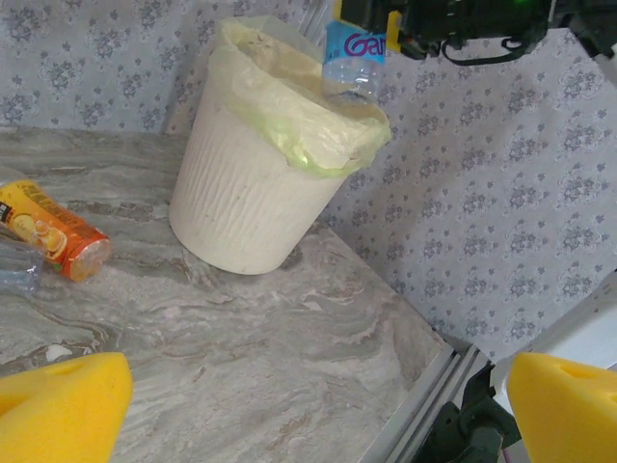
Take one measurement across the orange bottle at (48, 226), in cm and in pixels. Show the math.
Real size ≈ 5.3 cm
Edge pixels: (35, 246), (63, 207)
Size in pixels = √((63 − 35)² + (246 − 207)²) = 48 px
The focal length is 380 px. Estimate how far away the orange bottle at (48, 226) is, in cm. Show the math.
Distance = focal length × real size / size in pixels = 380 × 5.3 / 48 = 42.0 cm
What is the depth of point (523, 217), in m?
0.705
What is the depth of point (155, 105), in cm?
75.1
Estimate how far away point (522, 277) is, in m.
0.723
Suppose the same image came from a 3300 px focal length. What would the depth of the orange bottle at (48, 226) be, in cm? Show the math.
Distance = focal length × real size / size in pixels = 3300 × 5.3 / 48 = 364.4 cm
